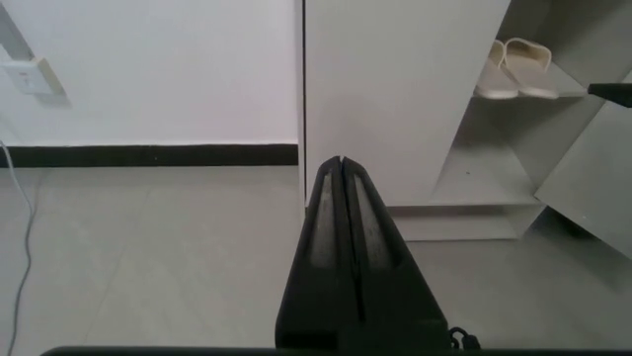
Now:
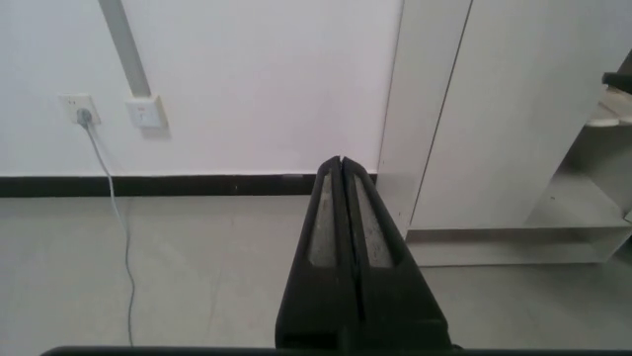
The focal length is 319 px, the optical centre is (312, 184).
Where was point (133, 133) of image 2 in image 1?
[27, 101]
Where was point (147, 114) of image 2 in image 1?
[33, 79]
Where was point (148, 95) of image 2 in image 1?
[30, 58]
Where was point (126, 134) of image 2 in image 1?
[19, 102]
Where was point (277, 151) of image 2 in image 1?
[187, 120]
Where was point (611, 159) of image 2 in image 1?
[529, 131]
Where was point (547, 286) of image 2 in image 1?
[458, 262]
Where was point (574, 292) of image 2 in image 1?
[484, 268]
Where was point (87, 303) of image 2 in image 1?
out of view
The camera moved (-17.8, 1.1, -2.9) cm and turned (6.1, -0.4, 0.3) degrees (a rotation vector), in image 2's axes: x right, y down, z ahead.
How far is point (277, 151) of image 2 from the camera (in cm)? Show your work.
Same point in image 1: (187, 120)
Lens distortion: small
Corrected for the turn = (187, 120) rotated by (-6.1, 0.4, -0.3) degrees = (191, 155)
Parallax in x = 191 − 277 = -86 px
Pixels from centre = 191 − 312 = -121 px
Depth = (focal length × move right − pixels from centre × move ahead) / parallax = (319 × (-17.8) − (-121) × (-2.9)) / (-86) = (-5678.2 − 350.9) / (-86) = -6029.1 / (-86) = 70.1 cm
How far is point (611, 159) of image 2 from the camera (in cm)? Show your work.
Same point in image 1: (529, 131)
Lens distortion: too large to triangulate
Depth ≈ 58.6 cm
